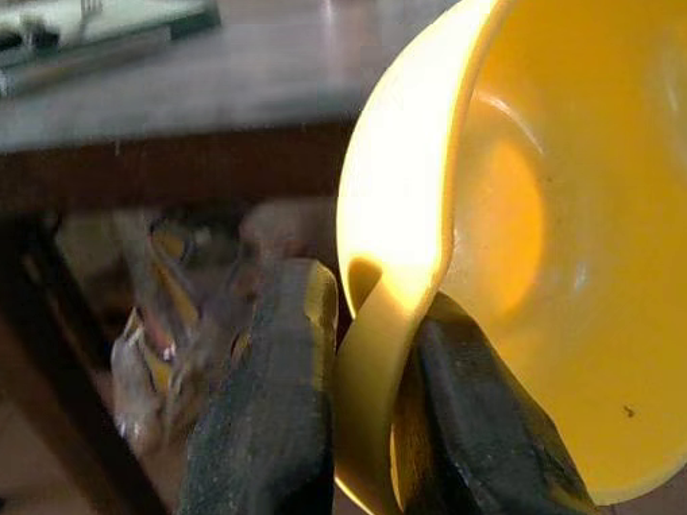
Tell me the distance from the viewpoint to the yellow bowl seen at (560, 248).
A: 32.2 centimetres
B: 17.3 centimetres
B: 17.3 centimetres
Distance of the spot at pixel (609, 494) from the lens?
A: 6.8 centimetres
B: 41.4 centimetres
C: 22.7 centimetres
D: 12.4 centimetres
D: 12.4 centimetres
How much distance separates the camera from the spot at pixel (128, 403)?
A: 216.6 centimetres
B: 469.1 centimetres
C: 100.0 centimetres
C: 100.0 centimetres
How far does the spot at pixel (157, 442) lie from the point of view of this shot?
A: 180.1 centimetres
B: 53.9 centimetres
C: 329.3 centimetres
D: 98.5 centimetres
D: 98.5 centimetres
